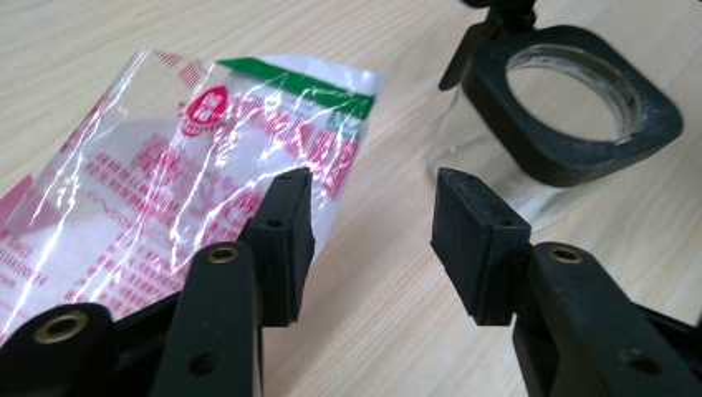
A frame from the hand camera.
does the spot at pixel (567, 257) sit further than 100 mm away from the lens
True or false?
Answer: false
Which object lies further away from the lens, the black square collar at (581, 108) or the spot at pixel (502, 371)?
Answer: The more distant is the black square collar at (581, 108).
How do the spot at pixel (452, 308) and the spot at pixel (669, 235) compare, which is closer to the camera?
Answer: The spot at pixel (452, 308) is nearer.
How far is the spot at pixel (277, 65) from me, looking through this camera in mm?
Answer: The depth is 176 mm.
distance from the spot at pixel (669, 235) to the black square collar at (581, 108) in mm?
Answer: I'd say 104 mm.
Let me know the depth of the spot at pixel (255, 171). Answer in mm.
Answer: 156 mm or so.
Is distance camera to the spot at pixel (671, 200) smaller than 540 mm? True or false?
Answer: true
